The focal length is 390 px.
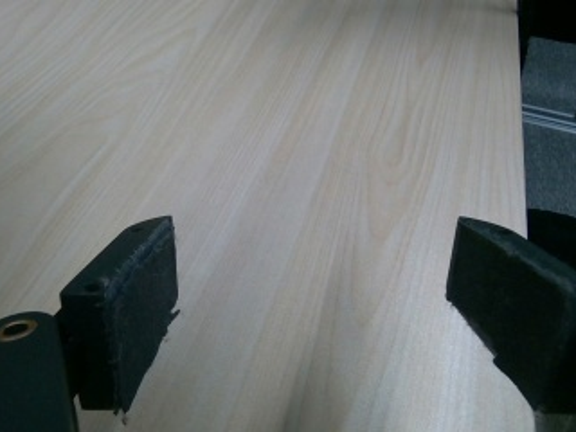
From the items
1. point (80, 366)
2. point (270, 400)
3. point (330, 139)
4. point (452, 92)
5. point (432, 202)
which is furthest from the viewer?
point (452, 92)

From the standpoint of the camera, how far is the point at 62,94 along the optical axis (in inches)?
9.68

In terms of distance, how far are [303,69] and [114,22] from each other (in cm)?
15.5

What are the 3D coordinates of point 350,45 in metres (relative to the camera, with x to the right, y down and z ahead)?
(0.046, -0.126, 0.290)

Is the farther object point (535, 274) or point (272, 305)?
point (272, 305)

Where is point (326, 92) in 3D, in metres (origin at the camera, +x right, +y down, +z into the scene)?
(0.025, -0.081, 0.257)

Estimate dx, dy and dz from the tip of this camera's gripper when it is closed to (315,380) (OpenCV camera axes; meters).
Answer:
(0.004, 0.057, 0.038)

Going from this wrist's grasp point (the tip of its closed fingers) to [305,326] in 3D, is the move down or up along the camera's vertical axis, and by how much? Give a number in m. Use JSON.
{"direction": "down", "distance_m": 0.039}

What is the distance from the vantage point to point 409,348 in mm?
161

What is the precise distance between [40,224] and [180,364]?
10.3 centimetres

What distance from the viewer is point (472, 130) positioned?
0.241 metres

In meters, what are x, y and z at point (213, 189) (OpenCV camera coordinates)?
(-0.040, -0.014, 0.206)

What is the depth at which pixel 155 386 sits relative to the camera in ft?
0.487

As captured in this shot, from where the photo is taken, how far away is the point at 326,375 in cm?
15.3

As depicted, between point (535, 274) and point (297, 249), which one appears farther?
point (297, 249)

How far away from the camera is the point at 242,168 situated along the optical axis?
8.49 inches

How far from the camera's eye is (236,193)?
20.5 cm

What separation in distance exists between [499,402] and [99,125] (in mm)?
244

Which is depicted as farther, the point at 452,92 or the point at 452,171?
the point at 452,92

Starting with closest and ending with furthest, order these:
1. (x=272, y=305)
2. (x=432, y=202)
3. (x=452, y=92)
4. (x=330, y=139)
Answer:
1. (x=272, y=305)
2. (x=432, y=202)
3. (x=330, y=139)
4. (x=452, y=92)

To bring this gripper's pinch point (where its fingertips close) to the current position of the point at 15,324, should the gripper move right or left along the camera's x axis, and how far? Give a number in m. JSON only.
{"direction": "left", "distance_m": 0.053}

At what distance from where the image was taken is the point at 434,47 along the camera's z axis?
293 mm

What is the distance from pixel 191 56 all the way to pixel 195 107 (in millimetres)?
56

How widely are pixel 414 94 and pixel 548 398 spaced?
0.728ft

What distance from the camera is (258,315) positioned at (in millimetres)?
167

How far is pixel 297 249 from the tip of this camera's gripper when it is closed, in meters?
0.074

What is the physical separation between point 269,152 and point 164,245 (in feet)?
0.466
